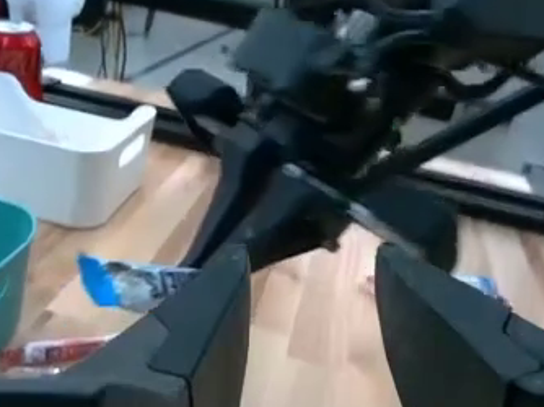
Do you know how far the fingertips are from the white tray @ x=54, y=157?
1) 375 millimetres
2) 194 millimetres
=> 1) 375 millimetres
